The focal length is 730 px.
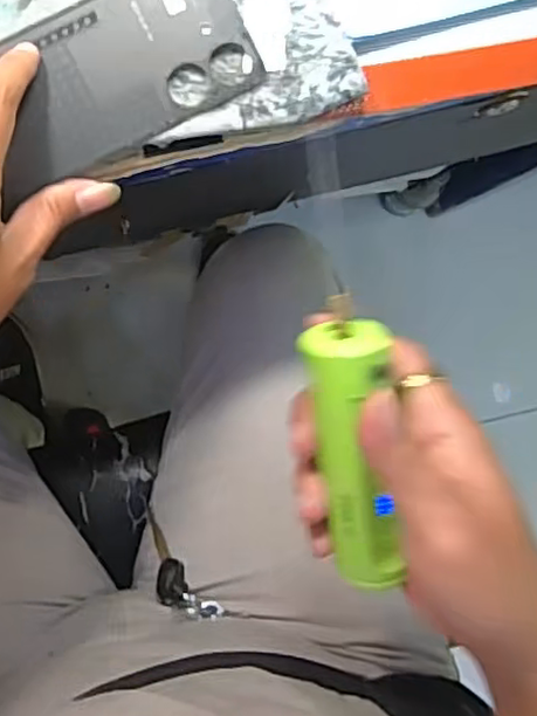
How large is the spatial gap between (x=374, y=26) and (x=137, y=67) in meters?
0.118

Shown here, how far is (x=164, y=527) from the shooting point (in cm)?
59.4

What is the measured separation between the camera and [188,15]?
32.9 centimetres

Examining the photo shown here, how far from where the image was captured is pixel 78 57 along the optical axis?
0.324 metres

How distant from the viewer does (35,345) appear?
3.525ft

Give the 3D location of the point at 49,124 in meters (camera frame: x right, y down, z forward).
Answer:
(-0.107, -0.114, 0.329)

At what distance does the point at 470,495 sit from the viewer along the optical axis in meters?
0.312

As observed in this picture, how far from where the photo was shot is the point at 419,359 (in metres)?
0.341

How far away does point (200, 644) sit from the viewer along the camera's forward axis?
0.472 metres

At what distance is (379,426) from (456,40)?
8.04 inches

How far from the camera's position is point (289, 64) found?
34.1 cm

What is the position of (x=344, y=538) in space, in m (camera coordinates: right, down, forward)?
(0.031, 0.077, 0.356)

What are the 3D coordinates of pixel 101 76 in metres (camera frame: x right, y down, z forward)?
(-0.081, -0.137, 0.328)

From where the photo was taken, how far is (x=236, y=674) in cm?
42.4
